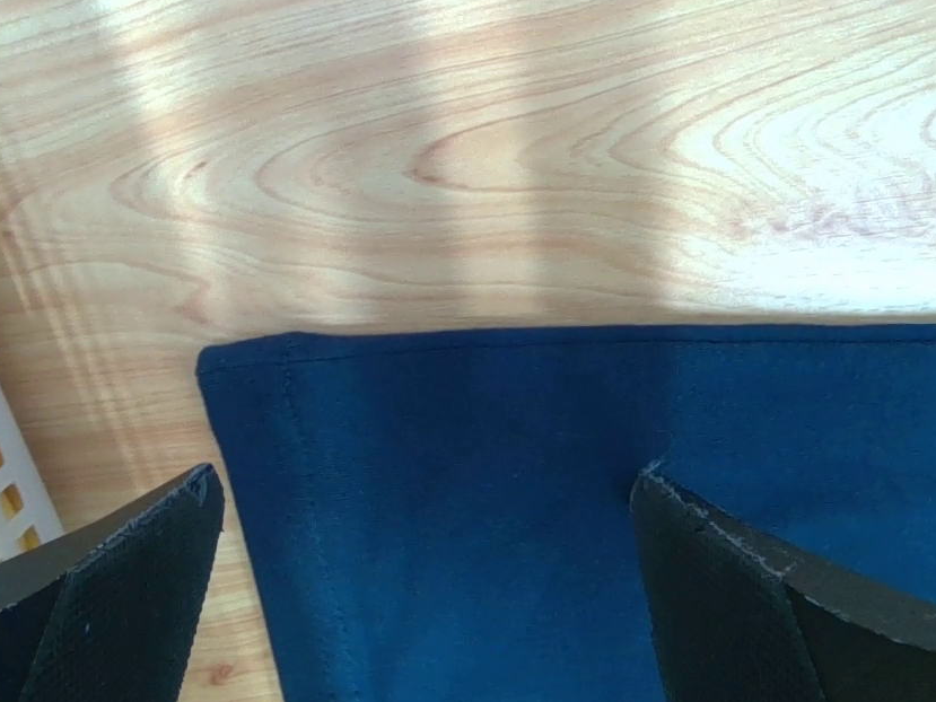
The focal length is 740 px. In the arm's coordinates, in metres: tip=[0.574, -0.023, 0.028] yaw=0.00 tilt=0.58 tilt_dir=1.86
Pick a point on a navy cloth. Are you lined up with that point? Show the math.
Navy cloth: at (921, 447)
Spot straight below the gripper: (433, 465)
Offset right in the image ≈ 0.095 m
Offset up in the image ≈ 0.012 m
Image right, in the arm's axes = (cos(yaw), sin(yaw)) = (cos(0.00), sin(0.00)) = (1.000, 0.000)
Image up, in the arm's axes = (-sin(yaw), cos(yaw)) = (0.000, 1.000)
Move = offset right * image right + offset up * image up = 0.095 * (1.000, 0.000) + 0.012 * (0.000, 1.000) = (0.095, 0.012) m
Goal = tip + move = (0.574, -0.023) + (0.095, 0.012) = (0.669, -0.011) m
Distance to move = sqrt(0.095^2 + 0.012^2) = 0.096 m
Lined up (within 0.02 m)? 0.096 >= 0.02, so no
